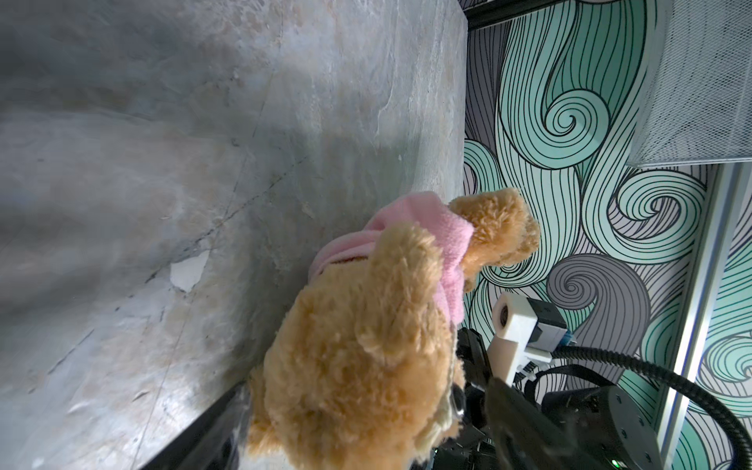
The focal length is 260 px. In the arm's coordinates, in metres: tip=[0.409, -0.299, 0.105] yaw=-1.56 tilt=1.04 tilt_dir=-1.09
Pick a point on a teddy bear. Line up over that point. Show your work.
Teddy bear: pixel (358, 377)
Where the gripper would land: (296, 365)
Gap right in the picture ≈ 0.009 m
Gap up in the picture ≈ -0.001 m
Picture right, in the arm's axes = (cos(yaw), sin(yaw)) = (cos(-1.56), sin(-1.56)) = (0.011, -1.000)
Picture up, in the arm's axes = (-sin(yaw), cos(yaw)) = (1.000, 0.011)
Move = gap right × picture right + gap up × picture up = 0.009 × (0.011, -1.000) + (-0.001) × (1.000, 0.011) = (-0.001, -0.009) m
New position = tip + move = (0.409, -0.299) + (-0.001, -0.009) = (0.408, -0.308) m
Length of the move = √((-0.001)² + (-0.009)²) = 0.009 m
Already lined up (within 0.02 m)? 0.009 < 0.02, so yes
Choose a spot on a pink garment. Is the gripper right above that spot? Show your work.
Pink garment: pixel (421, 208)
Where the gripper would land: (296, 365)
Gap right in the picture ≈ 0.082 m
Gap up in the picture ≈ 0.066 m
Picture right, in the arm's axes = (cos(yaw), sin(yaw)) = (cos(-1.56), sin(-1.56)) = (0.011, -1.000)
Picture up, in the arm's axes = (-sin(yaw), cos(yaw)) = (1.000, 0.011)
Move = gap right × picture right + gap up × picture up = 0.082 × (0.011, -1.000) + 0.066 × (1.000, 0.011) = (0.067, -0.081) m
New position = tip + move = (0.409, -0.299) + (0.067, -0.081) = (0.476, -0.380) m
Length of the move = √(0.067² + (-0.081)²) = 0.105 m
Lined up (within 0.02 m)? 0.105 ≥ 0.02, so no
